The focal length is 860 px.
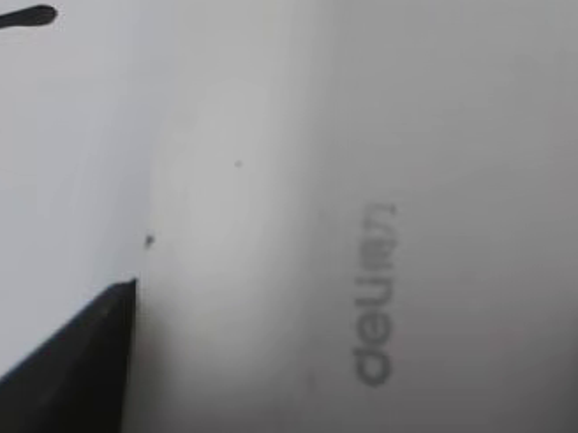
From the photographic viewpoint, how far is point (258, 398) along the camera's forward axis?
10.3 centimetres

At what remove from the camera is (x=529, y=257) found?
0.106 metres

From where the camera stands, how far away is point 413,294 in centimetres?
10.4

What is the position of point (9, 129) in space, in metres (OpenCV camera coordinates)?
(-0.066, -0.021, 0.214)

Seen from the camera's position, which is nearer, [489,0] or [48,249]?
[489,0]

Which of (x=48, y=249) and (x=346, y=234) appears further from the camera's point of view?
(x=48, y=249)

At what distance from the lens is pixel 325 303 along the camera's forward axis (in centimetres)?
10.5

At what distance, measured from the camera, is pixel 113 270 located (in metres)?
0.205

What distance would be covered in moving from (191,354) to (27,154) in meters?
0.122

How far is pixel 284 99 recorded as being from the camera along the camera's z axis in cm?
11.3

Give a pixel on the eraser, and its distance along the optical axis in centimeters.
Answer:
[372, 275], 10.5 centimeters

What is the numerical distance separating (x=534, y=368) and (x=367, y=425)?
0.021 m

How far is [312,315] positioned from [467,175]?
26mm

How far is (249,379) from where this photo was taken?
0.104 m

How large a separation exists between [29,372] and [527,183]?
0.205ft

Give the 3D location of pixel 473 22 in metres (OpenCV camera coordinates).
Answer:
(0.025, -0.027, 0.116)

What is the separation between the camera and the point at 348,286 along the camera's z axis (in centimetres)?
10.5
